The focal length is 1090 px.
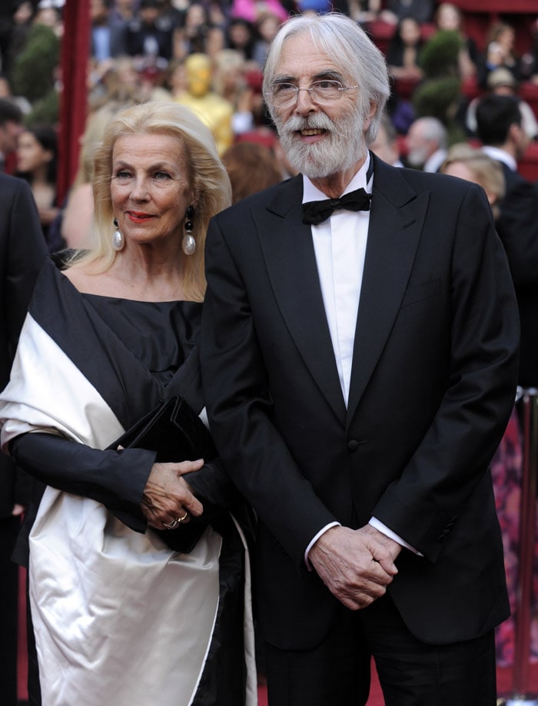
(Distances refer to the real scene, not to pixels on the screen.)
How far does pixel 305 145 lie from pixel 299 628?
1.19 metres

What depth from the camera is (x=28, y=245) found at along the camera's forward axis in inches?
132

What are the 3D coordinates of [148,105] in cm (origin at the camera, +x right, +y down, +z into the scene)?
(-35, -72, 315)

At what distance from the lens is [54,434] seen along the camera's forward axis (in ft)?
9.31

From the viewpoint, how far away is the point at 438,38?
13.5 m

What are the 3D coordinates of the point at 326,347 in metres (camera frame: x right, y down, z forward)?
(0.14, -0.01, 2.62)

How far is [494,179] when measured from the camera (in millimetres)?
4816

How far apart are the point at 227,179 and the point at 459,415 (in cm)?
112

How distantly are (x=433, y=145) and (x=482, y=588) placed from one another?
5904 millimetres

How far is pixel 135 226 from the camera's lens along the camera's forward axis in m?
3.06

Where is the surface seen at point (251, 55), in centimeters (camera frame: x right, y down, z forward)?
(-23, -401, 1470)

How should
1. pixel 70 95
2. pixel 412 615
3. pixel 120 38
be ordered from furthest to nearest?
pixel 120 38 > pixel 70 95 > pixel 412 615

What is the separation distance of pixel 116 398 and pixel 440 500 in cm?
89

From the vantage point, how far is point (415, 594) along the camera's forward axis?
261cm

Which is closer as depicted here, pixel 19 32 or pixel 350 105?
pixel 350 105

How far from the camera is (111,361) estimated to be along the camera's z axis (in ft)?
9.48

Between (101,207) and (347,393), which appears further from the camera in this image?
(101,207)

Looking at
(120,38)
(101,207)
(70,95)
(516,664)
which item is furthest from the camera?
(120,38)

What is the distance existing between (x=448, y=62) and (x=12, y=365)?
1114 cm

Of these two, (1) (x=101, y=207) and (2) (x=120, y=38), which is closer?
(1) (x=101, y=207)

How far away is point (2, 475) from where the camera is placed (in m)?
3.38

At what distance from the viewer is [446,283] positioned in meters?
2.61

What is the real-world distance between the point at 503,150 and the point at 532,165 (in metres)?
6.12
